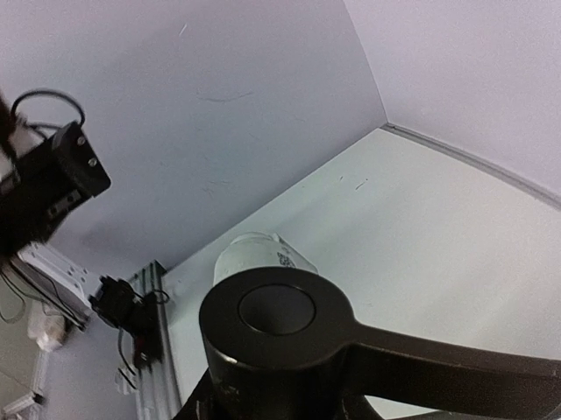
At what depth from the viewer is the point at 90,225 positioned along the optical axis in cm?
63.2

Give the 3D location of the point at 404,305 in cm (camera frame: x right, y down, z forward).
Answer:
(18.9, 13.9, 39.7)

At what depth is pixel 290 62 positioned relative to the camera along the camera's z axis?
644 millimetres

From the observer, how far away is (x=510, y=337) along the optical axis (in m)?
0.28

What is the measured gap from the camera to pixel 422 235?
18.49 inches

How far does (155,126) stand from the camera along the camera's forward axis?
60.0cm

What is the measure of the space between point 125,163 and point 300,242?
41.6cm

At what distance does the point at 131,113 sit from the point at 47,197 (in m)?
0.42

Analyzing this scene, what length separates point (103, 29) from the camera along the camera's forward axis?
0.47m

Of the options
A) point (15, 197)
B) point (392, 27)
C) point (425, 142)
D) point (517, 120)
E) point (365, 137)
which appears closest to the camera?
point (15, 197)

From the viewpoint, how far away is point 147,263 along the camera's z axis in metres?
0.73

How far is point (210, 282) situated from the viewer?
24.96 inches

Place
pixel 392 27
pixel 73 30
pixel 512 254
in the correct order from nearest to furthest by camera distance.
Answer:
pixel 512 254, pixel 73 30, pixel 392 27

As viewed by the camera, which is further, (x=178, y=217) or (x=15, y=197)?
(x=178, y=217)

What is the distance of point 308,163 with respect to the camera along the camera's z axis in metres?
0.77

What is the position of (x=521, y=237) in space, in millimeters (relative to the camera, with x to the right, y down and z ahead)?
(388, 42, 362)

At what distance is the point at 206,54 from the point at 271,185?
0.36 m

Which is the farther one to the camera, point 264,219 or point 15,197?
point 264,219

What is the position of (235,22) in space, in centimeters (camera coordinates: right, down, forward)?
(-8.3, -40.6, 56.1)

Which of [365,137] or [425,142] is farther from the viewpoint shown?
[365,137]

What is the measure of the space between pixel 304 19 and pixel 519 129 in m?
0.52

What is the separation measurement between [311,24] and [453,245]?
570mm

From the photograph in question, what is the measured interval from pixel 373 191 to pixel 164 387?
1.850 feet
